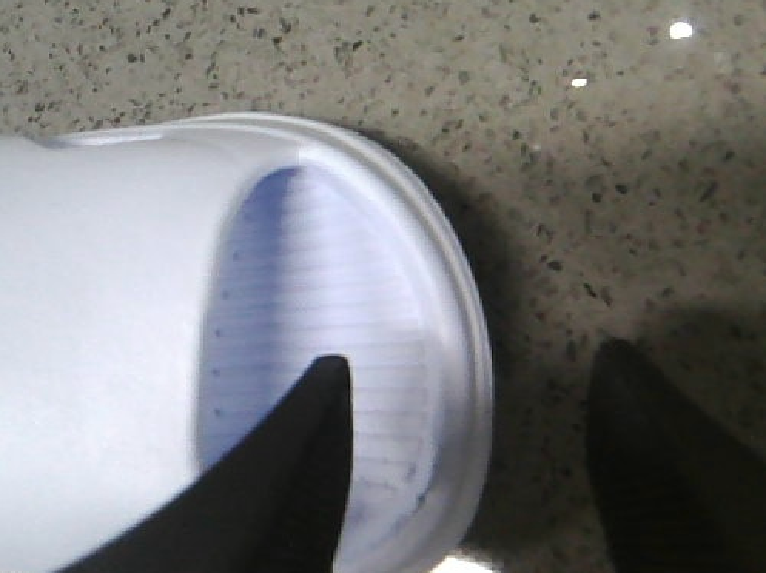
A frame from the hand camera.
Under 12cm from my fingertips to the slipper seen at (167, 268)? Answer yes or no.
yes
